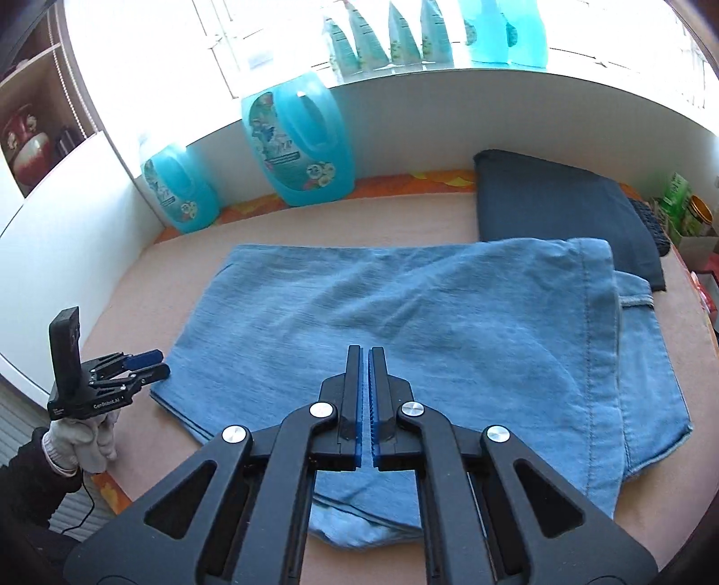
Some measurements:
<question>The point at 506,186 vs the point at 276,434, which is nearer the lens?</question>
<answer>The point at 276,434.</answer>
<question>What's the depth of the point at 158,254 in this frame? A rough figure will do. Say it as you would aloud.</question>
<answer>Fifty-six centimetres.</answer>
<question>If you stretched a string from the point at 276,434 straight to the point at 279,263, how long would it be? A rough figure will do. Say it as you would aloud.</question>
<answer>Twenty-eight centimetres.</answer>
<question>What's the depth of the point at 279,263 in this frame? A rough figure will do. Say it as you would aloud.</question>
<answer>Thirty-four centimetres.</answer>
